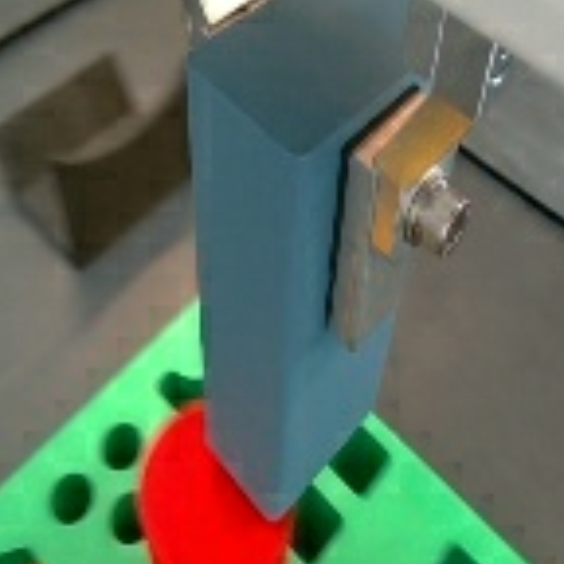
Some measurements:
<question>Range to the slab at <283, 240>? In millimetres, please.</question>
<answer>Measured from the camera, the slab at <283, 240> is 121mm away.</answer>
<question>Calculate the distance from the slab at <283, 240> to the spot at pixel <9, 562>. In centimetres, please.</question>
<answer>Between the slab at <283, 240> and the spot at pixel <9, 562>, the distance is 23.3cm.</answer>
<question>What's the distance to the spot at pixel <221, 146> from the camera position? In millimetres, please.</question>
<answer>The estimated depth of the spot at pixel <221, 146> from the camera is 123mm.</answer>
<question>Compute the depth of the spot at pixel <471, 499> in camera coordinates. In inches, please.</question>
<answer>The distance from the camera to the spot at pixel <471, 499> is 14.1in.</answer>
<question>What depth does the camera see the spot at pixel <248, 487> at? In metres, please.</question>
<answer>The spot at pixel <248, 487> is at a depth of 0.178m.</answer>
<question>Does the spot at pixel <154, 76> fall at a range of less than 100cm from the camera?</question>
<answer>yes</answer>
